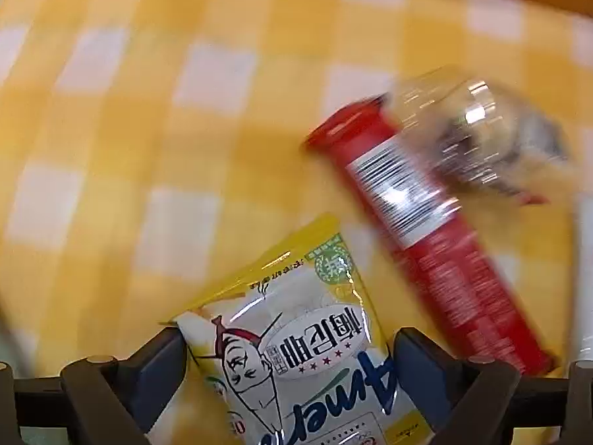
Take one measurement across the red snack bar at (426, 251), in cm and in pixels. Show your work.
Physical size ~ 2.7 cm
Opposite edges: (402, 270), (466, 223)
Size in pixels = sqrt((466 - 402)**2 + (270 - 223)**2) = 79 px
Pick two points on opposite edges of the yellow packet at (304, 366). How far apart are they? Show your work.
Physical size ~ 5.1 cm
Opposite edges: (227, 405), (380, 330)
Size in pixels = sqrt((380 - 227)**2 + (405 - 330)**2) = 170 px
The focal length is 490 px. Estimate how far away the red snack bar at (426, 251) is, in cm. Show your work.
Depth = focal length * physical size / size in pixels = 490 * 2.7 / 79 = 16.7 cm
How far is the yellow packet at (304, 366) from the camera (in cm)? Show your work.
Depth = focal length * physical size / size in pixels = 490 * 5.1 / 170 = 14.7 cm
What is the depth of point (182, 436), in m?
0.15
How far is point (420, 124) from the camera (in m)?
0.16
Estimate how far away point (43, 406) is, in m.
0.09
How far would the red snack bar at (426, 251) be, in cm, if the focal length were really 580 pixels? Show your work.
Depth = focal length * physical size / size in pixels = 580 * 2.7 / 79 = 19.8 cm
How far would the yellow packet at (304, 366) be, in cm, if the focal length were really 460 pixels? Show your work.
Depth = focal length * physical size / size in pixels = 460 * 5.1 / 170 = 13.8 cm
